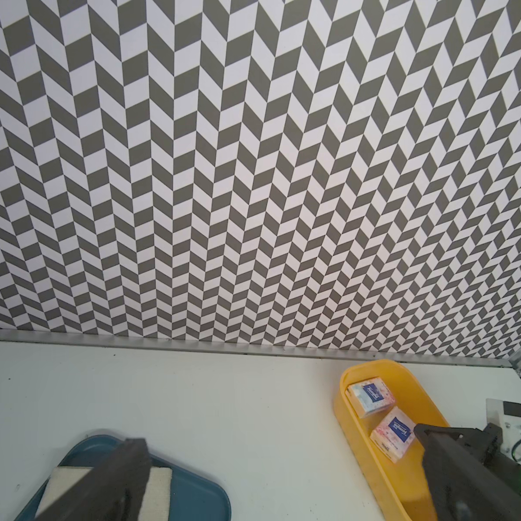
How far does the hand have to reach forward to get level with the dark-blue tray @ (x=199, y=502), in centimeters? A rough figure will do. approximately 15 centimetres
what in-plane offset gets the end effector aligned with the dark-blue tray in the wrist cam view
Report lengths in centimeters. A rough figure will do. left 9 centimetres and down 34 centimetres
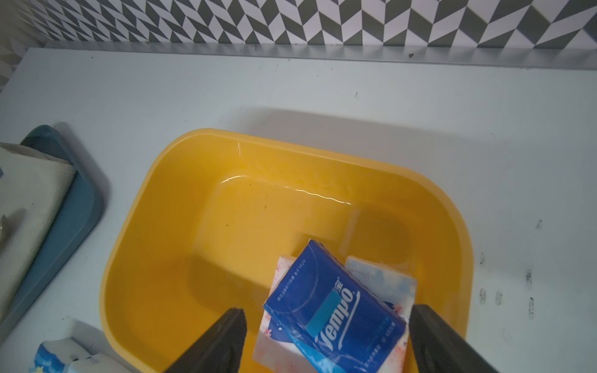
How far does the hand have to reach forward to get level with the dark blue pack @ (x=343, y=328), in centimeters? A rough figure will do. approximately 2 centimetres
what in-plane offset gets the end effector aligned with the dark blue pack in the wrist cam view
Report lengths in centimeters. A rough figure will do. right 2 centimetres and down 4 centimetres
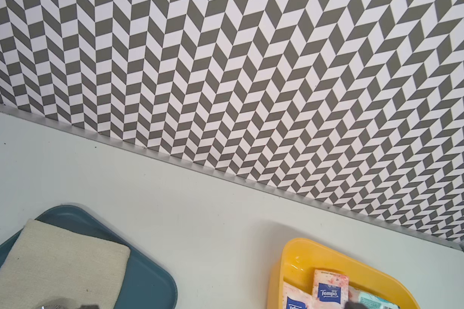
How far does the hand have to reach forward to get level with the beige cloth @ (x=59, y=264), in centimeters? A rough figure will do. approximately 18 centimetres
